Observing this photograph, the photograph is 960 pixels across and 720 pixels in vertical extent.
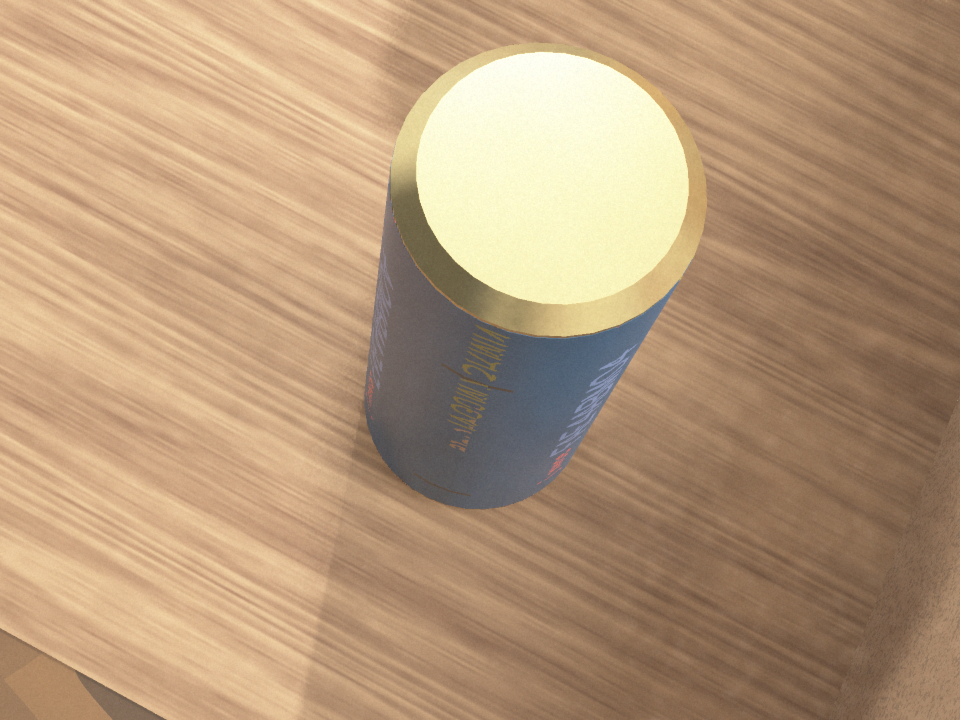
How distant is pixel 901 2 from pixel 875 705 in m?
0.197

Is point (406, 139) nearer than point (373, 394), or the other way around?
point (406, 139)

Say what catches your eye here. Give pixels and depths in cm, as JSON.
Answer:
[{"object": "can", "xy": [522, 265], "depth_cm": 26.0}]

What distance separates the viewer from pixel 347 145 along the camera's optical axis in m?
0.410

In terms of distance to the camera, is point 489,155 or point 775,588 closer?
point 489,155

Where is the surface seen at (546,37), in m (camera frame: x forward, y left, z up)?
(0.425, -0.017, 0.084)

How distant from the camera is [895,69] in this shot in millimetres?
433

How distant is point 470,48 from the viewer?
0.422 metres

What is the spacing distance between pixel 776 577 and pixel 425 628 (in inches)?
3.33

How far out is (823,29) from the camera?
43.4 centimetres

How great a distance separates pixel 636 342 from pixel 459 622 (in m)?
0.114

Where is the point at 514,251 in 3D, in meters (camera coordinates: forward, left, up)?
(0.260, -0.006, 0.017)

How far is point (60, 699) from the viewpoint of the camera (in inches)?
14.24

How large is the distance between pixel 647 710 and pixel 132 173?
0.590ft

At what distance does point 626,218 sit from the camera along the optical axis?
0.264 metres

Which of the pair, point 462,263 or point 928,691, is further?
point 928,691

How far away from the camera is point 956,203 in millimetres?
422

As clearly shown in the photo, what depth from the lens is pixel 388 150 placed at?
41.0 cm
